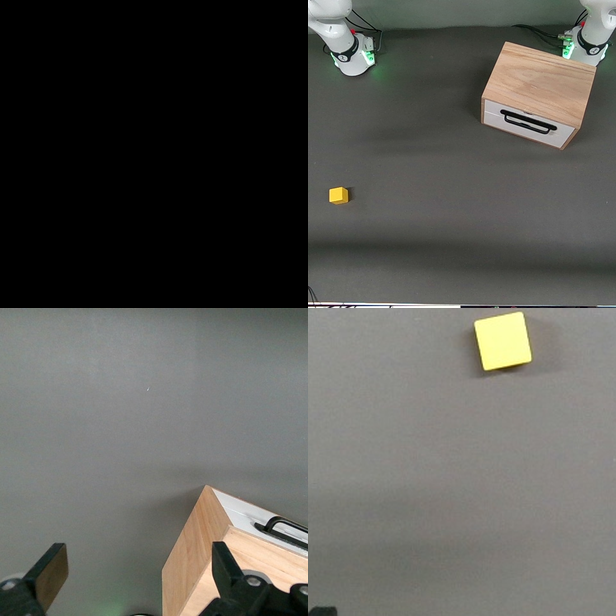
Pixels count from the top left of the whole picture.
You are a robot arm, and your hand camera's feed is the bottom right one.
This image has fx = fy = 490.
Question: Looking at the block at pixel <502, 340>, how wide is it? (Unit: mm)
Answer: 53 mm

